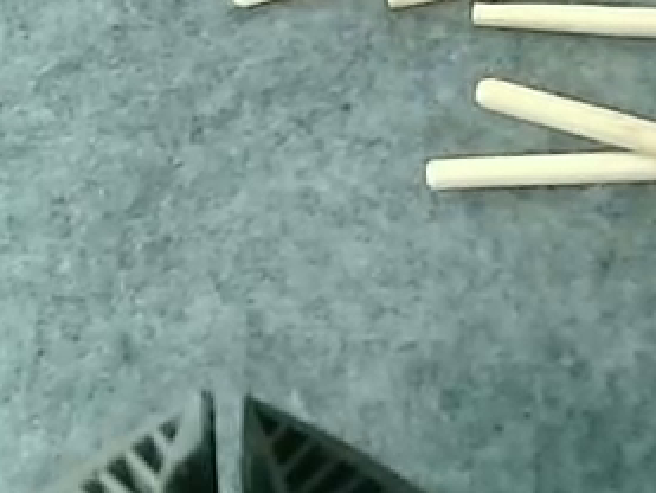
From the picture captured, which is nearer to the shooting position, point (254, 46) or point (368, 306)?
point (368, 306)

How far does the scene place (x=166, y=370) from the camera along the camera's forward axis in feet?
0.646

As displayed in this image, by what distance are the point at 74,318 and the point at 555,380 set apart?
9.2 centimetres

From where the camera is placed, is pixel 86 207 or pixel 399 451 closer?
pixel 399 451

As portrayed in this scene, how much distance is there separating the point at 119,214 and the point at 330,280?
0.157 ft

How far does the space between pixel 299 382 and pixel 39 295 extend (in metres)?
0.058

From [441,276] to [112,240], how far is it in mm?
67

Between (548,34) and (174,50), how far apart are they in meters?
0.079

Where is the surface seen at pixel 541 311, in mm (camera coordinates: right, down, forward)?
(37, 11, 183)

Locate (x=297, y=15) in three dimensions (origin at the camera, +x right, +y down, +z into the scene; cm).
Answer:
(-0.7, -4.9, 22.6)

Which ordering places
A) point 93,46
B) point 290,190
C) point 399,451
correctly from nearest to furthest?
point 399,451 → point 290,190 → point 93,46

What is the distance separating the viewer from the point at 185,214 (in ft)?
0.692

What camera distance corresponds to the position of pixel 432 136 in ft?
0.670

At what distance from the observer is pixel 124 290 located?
8.14 inches

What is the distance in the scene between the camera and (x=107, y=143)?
0.224 m

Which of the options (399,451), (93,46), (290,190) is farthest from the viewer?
(93,46)

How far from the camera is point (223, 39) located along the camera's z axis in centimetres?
22.8

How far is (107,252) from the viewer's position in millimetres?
212

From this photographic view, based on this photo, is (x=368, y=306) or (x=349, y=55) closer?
(x=368, y=306)

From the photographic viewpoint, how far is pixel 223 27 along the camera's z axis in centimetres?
23.0

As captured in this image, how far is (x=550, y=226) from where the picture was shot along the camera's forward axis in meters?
0.190

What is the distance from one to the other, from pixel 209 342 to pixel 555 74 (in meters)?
0.083

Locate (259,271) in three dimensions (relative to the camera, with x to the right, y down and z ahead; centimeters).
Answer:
(-1.3, 0.5, 20.1)
